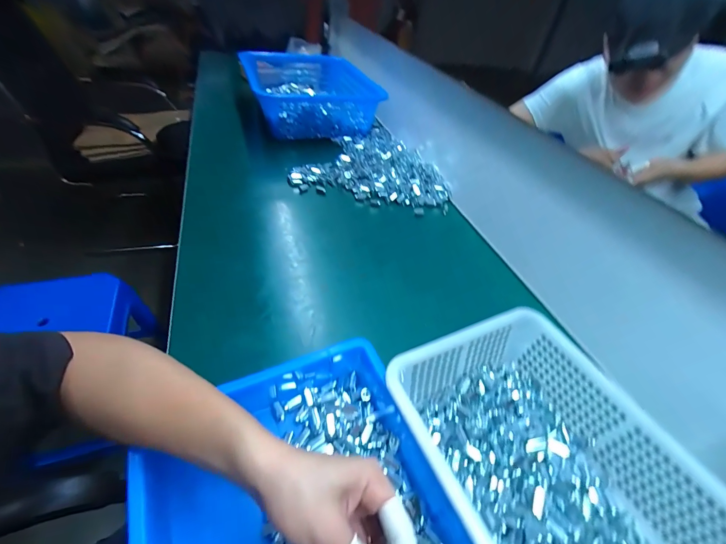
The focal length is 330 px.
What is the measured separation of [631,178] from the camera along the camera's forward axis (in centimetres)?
88.3

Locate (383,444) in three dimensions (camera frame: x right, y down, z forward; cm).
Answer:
(2.2, 18.2, 34.9)

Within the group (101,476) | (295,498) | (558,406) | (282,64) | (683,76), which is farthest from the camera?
(282,64)

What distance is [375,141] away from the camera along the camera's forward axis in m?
0.945

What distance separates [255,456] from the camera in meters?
0.231

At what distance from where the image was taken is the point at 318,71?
1179mm

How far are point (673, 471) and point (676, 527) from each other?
0.175 feet

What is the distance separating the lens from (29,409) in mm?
236

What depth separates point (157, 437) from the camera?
265mm

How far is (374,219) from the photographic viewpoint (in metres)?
0.720

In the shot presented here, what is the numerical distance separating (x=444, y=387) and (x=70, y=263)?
6.211ft

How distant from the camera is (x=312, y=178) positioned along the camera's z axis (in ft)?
2.482

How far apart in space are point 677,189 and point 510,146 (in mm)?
614

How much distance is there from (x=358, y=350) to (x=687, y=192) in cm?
122.6

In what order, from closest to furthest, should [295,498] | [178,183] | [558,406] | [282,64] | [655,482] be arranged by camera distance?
[295,498], [655,482], [558,406], [282,64], [178,183]

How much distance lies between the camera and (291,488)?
8.56 inches

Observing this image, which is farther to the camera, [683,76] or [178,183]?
[178,183]

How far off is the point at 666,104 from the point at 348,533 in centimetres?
121.0

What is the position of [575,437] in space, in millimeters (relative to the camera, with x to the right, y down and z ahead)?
(250, 194, 387)

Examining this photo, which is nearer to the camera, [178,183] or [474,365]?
[474,365]

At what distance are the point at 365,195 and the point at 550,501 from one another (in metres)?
0.592

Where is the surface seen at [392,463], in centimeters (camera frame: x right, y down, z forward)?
(3.1, 19.6, 33.9)

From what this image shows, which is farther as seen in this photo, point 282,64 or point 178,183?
point 178,183
